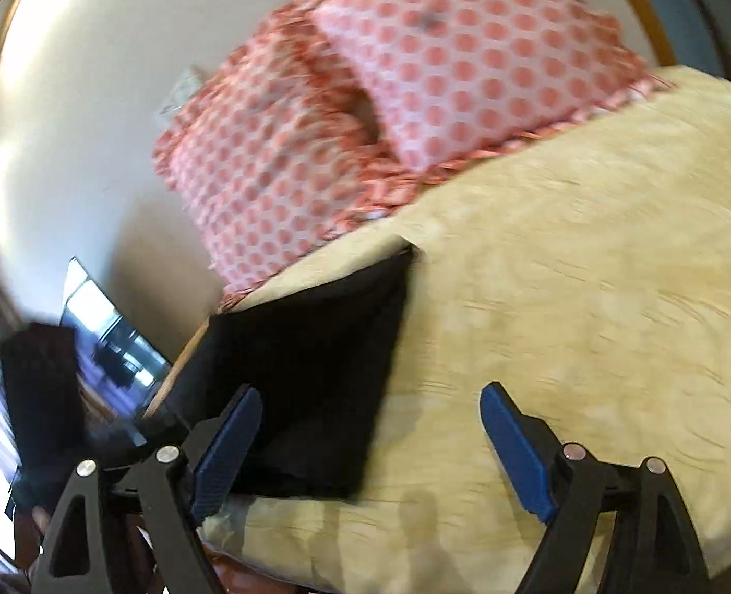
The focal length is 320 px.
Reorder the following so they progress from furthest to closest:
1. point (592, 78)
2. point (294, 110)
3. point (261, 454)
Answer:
point (294, 110), point (592, 78), point (261, 454)

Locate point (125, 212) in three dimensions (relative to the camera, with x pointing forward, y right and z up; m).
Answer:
(0.763, -0.743, 0.267)

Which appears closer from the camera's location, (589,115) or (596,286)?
(596,286)

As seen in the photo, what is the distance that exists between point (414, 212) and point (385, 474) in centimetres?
30.5

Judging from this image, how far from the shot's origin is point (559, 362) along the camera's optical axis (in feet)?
0.387

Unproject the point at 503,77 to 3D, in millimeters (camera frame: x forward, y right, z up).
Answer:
(294, 165, 267)

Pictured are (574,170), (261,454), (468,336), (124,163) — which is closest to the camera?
(468,336)

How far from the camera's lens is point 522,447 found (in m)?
0.076

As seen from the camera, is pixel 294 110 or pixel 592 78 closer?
pixel 592 78

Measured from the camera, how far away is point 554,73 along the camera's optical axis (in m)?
0.265

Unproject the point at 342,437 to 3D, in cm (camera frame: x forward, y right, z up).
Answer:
(16.8, -1.3, -7.9)

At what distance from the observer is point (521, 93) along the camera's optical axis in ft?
0.979

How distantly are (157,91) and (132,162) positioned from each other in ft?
0.742

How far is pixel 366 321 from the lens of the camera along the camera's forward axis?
0.785 ft

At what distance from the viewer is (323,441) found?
0.173 metres

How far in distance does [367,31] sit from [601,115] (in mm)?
331

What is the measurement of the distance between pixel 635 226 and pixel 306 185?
1.513ft

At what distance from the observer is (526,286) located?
0.545 feet

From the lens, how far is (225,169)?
535mm

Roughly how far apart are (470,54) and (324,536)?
0.473 m

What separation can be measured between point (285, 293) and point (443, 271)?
287 millimetres

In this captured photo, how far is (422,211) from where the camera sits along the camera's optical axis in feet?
1.179
